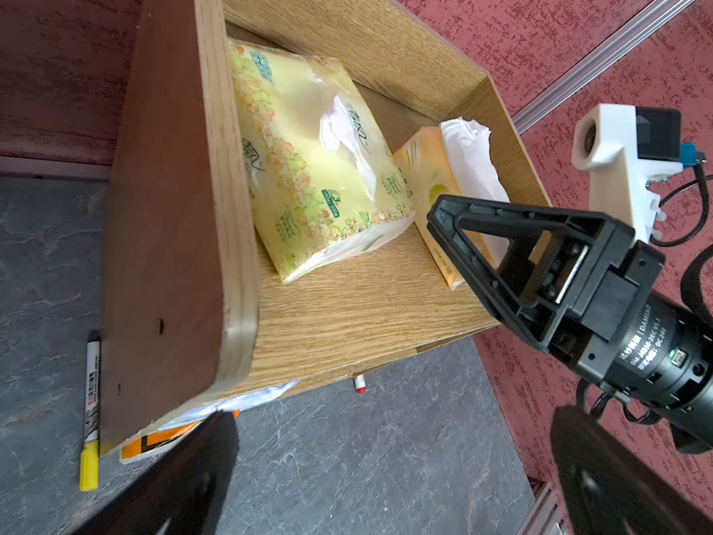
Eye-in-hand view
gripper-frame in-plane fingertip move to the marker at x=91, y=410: 31.2 centimetres to the left; 21.4 centimetres down.
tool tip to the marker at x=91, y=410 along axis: 16.6 centimetres.
